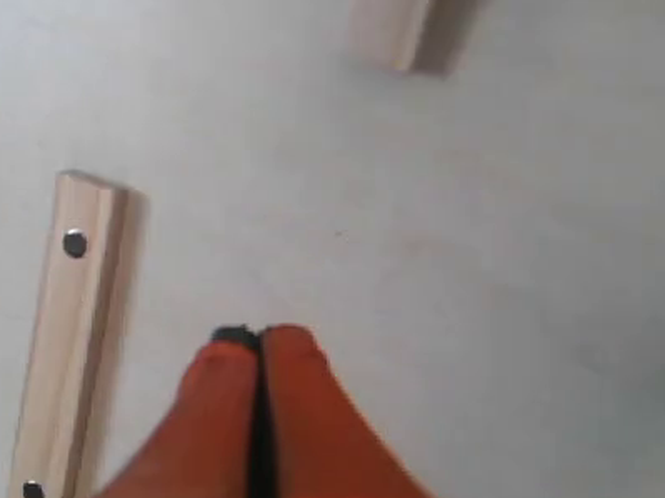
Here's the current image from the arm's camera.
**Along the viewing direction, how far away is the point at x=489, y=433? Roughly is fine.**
Approximately 0.19 m

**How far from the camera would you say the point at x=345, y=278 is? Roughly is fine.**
Approximately 0.20 m

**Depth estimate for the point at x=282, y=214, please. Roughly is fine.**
Approximately 0.20 m

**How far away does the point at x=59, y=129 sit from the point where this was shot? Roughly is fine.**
Approximately 0.21 m

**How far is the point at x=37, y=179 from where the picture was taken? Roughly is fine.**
Approximately 0.22 m

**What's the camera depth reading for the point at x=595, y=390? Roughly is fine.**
Approximately 0.18 m

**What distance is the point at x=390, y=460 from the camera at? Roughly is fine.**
Approximately 0.09 m

